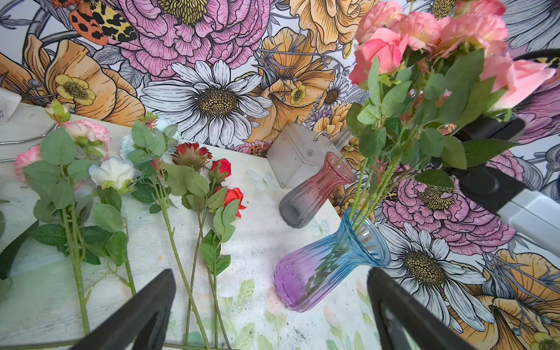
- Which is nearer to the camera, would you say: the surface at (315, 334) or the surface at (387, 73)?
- Closer: the surface at (387, 73)
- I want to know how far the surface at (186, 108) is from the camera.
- About 51.9 cm.
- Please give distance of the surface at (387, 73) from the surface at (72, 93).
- My estimate is 58.6 cm.
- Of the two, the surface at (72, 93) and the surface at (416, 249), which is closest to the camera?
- The surface at (72, 93) is nearer the lens.
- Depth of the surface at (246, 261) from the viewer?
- The surface at (246, 261) sits about 42.2 cm away.
